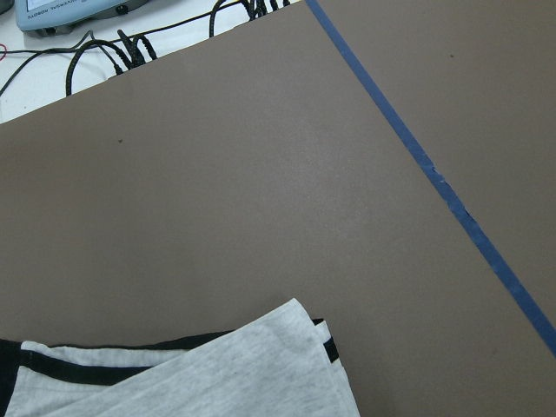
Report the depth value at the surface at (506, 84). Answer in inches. ~12.8 inches
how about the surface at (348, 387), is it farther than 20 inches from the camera no
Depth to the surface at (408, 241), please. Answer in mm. ~277 millimeters
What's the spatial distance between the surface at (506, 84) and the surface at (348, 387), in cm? ~26.5 centimeters
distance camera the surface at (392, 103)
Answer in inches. ~13.0 inches
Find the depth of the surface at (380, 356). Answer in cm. ~24.7 centimeters
